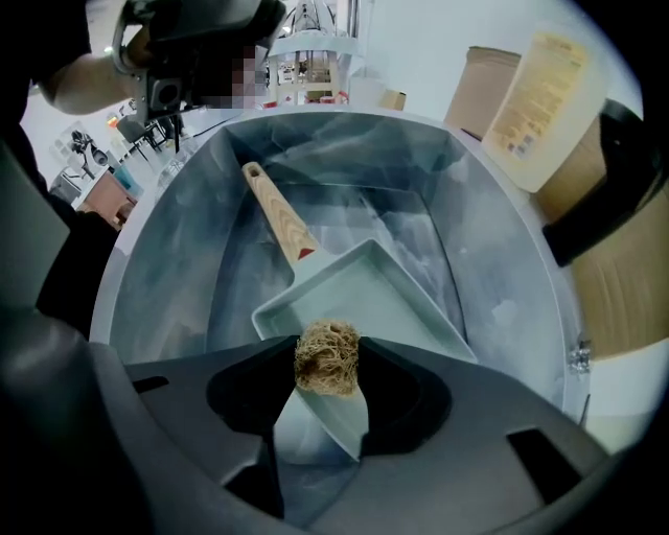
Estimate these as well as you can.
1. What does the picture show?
A gripper holds a tan, fibrous scrubber above a pale green pan with a wooden handle, which lies in a grey basin.
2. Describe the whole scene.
A wide-angle view looks past a gripper holding a tan scrubber into a grey basin, where a pale green rectangular pan with a wooden handle rests. A bottle with a yellow label and some cardboard stand to the right. A person's arm and another device are at the upper left, with a bright, cluttered room behind.
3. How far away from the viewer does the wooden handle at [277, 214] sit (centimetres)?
16.5
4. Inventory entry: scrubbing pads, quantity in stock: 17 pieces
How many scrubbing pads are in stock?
17 pieces
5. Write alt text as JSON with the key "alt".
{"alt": "Gripper holding a fibrous tan scrubber over a pale green pan with a wooden handle in a grey basin"}
